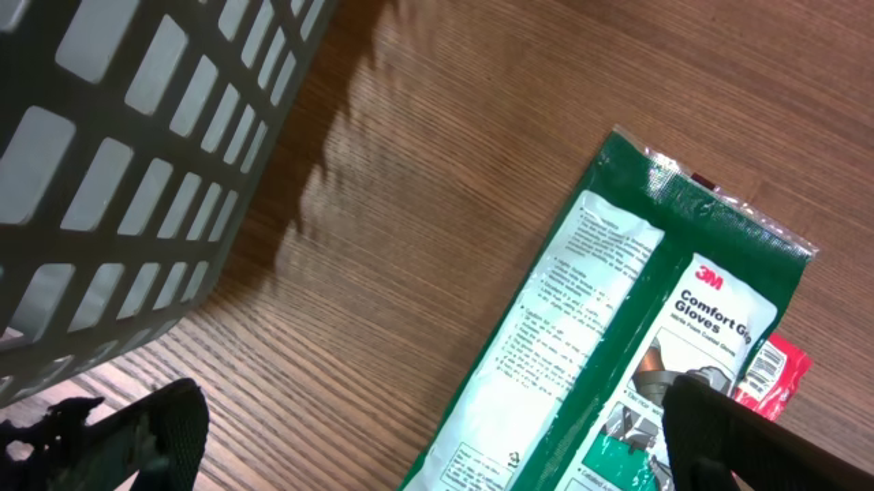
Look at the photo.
Question: Is the glove pack located at (642, 343) on the gripper's right or left side? Reply in plain English.
Answer: In the photo, the glove pack located at (642, 343) is found to the right of the gripper.

Question: How far forward must the end effector still travel before its fingertips draw level with the glove pack located at (642, 343)? Roughly is fine. Reply in plain English.
Answer: The fingertips would draw level with the glove pack located at (642, 343) after a forward move of 12 cm.

